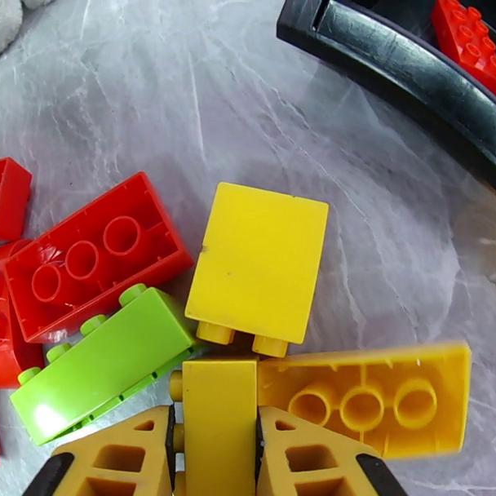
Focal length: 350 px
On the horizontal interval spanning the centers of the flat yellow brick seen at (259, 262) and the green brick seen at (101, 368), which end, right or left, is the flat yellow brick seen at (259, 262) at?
right
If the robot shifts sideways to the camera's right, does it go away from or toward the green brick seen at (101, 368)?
away from
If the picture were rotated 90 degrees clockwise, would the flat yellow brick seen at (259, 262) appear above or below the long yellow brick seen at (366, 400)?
above
